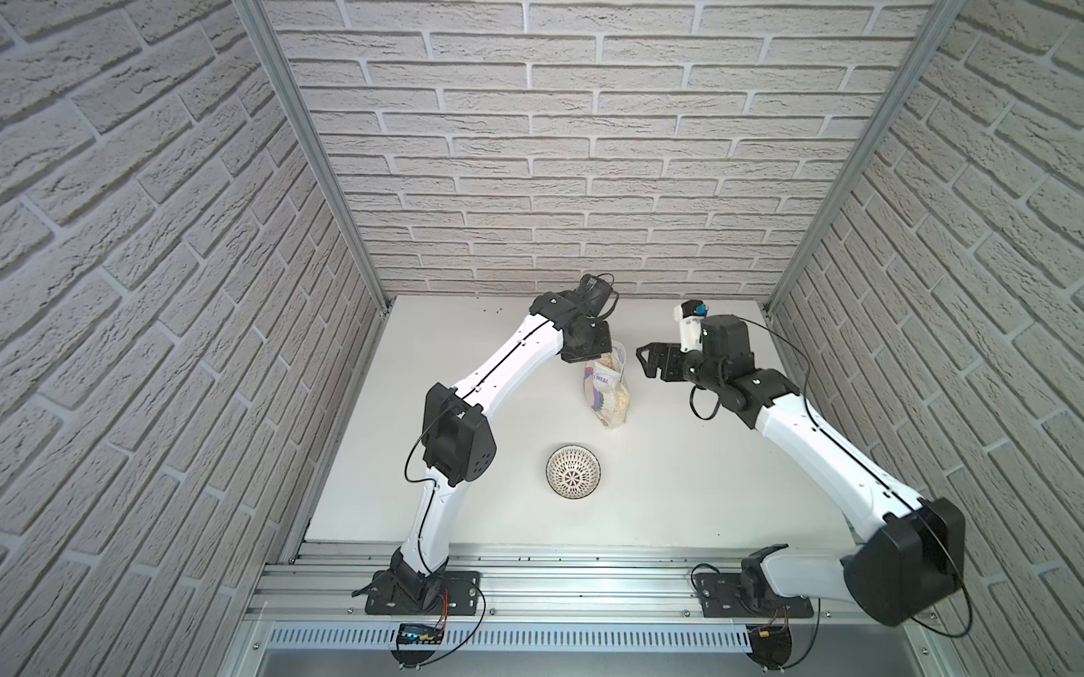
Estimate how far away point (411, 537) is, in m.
0.636
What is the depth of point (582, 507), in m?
0.840
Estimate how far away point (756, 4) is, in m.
0.713
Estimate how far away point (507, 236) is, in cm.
108.3
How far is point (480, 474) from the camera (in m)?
0.584
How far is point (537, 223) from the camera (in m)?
1.045
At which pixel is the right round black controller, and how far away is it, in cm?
(771, 644), 70.2 cm
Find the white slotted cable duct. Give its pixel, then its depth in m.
(379, 637), 0.710 m
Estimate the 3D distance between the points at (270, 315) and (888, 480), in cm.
98.4
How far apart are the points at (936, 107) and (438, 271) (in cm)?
113.1
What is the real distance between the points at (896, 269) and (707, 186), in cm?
42.2
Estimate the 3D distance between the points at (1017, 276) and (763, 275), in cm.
59.6
